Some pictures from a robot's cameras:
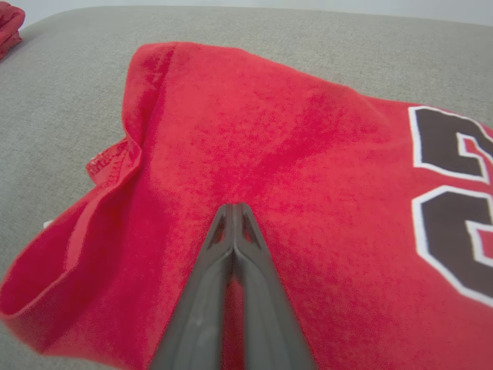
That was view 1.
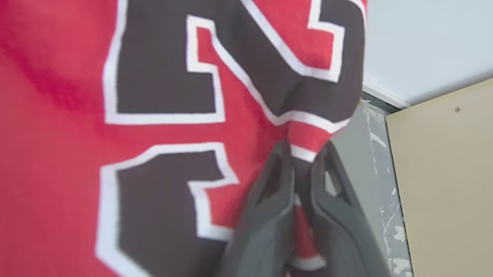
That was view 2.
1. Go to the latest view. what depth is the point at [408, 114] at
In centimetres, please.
92.5 centimetres
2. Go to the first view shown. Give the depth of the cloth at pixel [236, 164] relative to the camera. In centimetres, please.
12.3 centimetres
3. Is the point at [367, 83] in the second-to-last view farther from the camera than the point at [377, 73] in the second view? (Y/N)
N
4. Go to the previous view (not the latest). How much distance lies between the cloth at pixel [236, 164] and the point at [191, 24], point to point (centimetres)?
23.9 centimetres
